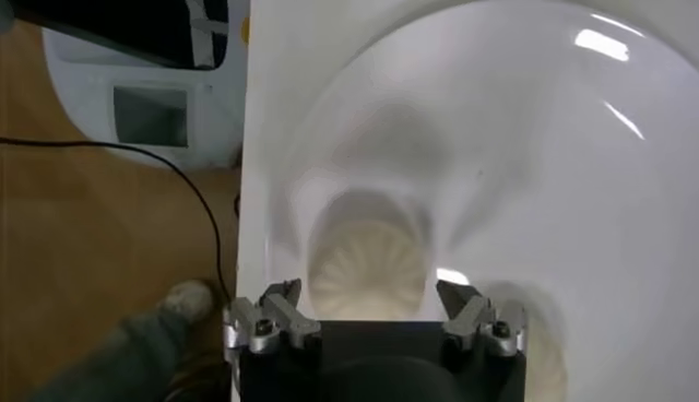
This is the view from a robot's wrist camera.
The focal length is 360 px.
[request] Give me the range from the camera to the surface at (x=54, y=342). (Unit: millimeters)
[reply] 1119 millimeters
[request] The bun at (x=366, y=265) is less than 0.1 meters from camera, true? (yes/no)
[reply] No
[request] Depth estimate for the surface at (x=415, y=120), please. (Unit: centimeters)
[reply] 23.5 centimeters
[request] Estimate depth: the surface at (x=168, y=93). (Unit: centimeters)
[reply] 76.3 centimeters
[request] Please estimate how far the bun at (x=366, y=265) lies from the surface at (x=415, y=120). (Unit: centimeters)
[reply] 10.0 centimeters
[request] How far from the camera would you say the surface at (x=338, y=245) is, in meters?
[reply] 0.218 meters
